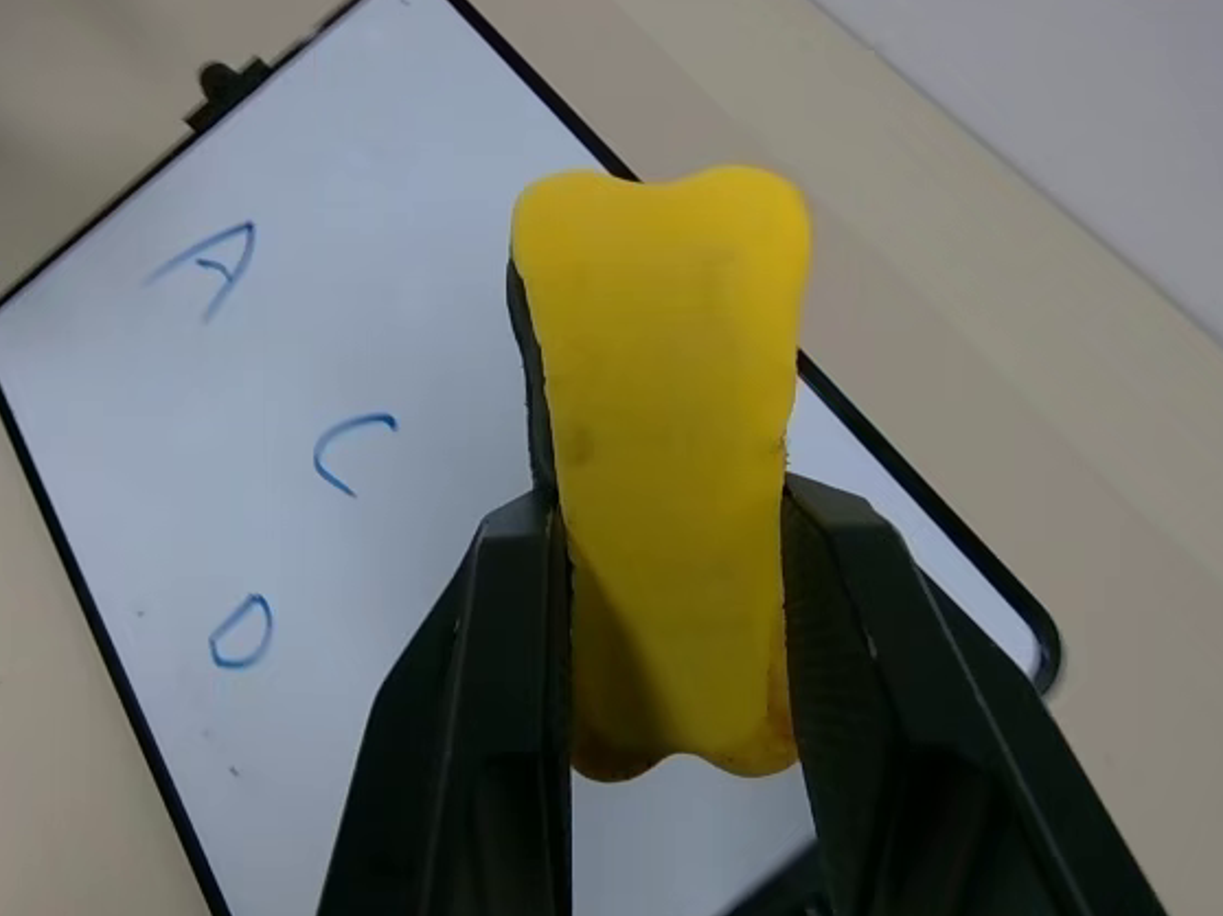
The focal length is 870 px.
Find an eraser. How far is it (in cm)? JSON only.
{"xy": [665, 481], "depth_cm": 8.9}
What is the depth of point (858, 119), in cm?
28.1
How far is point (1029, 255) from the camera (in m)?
0.256
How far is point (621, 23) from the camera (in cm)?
30.6
